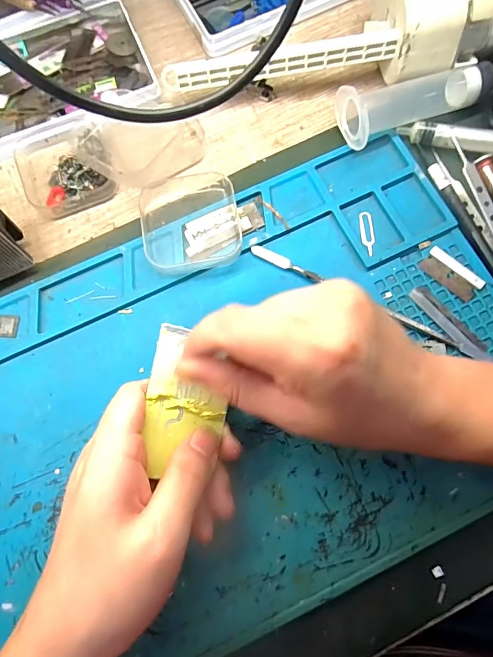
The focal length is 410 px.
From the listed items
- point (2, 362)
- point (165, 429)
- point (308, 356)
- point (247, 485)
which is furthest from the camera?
point (2, 362)

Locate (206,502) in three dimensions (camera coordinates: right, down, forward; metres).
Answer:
(-0.021, 0.092, 0.210)

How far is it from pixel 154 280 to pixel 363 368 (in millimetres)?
160

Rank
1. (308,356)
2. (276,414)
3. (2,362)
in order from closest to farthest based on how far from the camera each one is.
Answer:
(308,356) → (276,414) → (2,362)

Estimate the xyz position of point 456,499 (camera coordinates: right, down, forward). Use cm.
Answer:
(11.9, 9.8, 22.7)

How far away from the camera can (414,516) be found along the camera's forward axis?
22.5 cm

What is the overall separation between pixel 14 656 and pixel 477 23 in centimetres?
44.2

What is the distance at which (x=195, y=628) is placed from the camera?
0.695 feet

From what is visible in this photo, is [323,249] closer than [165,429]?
No

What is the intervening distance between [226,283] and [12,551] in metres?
0.205

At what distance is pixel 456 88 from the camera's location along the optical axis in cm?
29.9

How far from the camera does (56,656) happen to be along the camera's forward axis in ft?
0.494

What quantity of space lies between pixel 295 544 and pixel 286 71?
12.08 inches

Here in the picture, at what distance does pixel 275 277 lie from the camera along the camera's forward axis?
0.272 meters

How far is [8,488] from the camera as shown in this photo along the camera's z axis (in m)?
0.239

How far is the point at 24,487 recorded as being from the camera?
23.9 centimetres

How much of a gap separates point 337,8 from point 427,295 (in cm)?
25.0

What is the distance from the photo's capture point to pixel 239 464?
0.781 feet

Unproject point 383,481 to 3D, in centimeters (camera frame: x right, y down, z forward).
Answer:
(8.0, 8.9, 23.2)

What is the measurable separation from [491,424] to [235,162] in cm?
23.6

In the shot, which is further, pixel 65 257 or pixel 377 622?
pixel 65 257

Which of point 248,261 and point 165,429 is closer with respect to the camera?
point 165,429

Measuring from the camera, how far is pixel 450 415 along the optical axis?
0.188 meters
